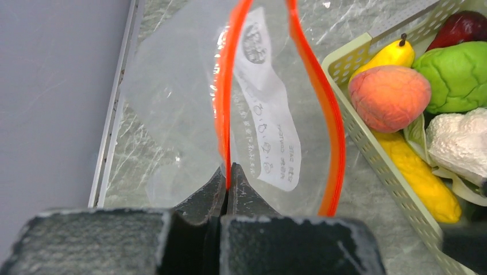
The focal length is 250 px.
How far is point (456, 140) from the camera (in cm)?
20.9
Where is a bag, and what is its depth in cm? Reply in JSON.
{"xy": [192, 54], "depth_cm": 40.8}
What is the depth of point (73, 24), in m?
0.389
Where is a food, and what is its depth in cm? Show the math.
Location: (389, 90)
Opposite edges: (371, 68), (411, 121)
Apparent size = sqrt((411 - 371)**2 + (121 - 68)**2) = 66 px
Actual size ~ 5.9 cm
Distance = focal length * actual size / apparent size = 250 * 5.9 / 66 = 22.3 cm
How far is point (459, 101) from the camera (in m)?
0.226
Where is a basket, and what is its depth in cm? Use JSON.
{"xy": [352, 55], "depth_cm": 27.3}
